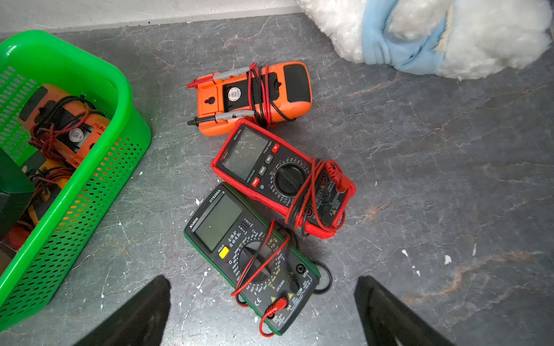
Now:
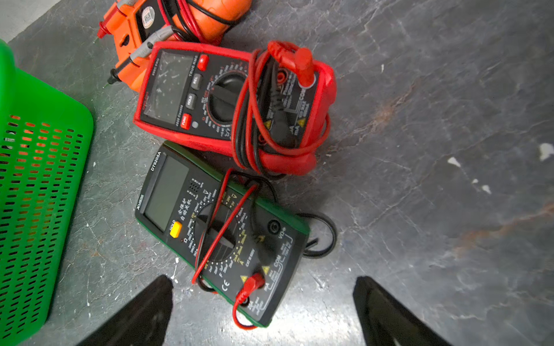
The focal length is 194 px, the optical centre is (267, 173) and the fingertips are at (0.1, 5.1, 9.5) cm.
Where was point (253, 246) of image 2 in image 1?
[284, 278]
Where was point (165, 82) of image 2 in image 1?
[243, 149]
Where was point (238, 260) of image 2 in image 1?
[271, 285]
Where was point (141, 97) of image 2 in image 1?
[221, 151]
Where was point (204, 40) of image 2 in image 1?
[270, 124]
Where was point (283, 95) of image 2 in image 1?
[325, 191]
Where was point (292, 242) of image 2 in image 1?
[311, 281]
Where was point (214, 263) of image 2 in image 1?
[252, 284]
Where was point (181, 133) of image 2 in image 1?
[249, 188]
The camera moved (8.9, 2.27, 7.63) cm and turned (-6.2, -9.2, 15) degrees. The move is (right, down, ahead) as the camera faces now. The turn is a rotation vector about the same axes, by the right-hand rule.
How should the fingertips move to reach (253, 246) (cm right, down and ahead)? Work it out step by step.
Same point in image 1: (284, 278)
Lens distortion: small
With the camera's turn undone = (284, 278) rotated by (6.2, 9.2, -15) degrees = (338, 244)
Shift in x = 338 - 253 = 85 px
Pixels from centre = 338 - 267 = 71 px
Depth = (focal length * move right - pixels from centre * move ahead) / shift = (194 * 8.9 - 71 * 7.63) / 85 = (1726.6 - 541.73) / 85 = 1184.87 / 85 = 13.9 cm
Right of the camera ~ -1.0 cm
Down from the camera ~ 5.0 cm
Offset = (right, down, depth) - fingertips = (-1.0, 5.0, 13.9) - (0.1, 5.1, 9.5) = (-1.1, -0.1, 4.4) cm
Would closing now pinch that exact spot? no
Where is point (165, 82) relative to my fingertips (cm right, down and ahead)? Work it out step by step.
Same point in image 1: (243, 149)
Lens distortion: small
With the camera's turn undone = (243, 149) rotated by (6.2, 9.2, -15) degrees = (266, 131)
Shift in x = 266 - 165 = 101 px
Pixels from centre = 266 - 267 = -1 px
Depth = (focal length * move right - pixels from centre * move ahead) / shift = (194 * 8.9 - (-1) * 7.63) / 101 = (1726.6 - (-7.63)) / 101 = 1734.23 / 101 = 17.2 cm
Right of the camera ~ -9.0 cm
Down from the camera ~ -7.5 cm
Offset = (right, down, depth) - fingertips = (-9.0, -7.5, 17.2) - (0.1, 5.1, 9.5) = (-9.1, -12.6, 7.7) cm
Would closing now pinch that exact spot? no
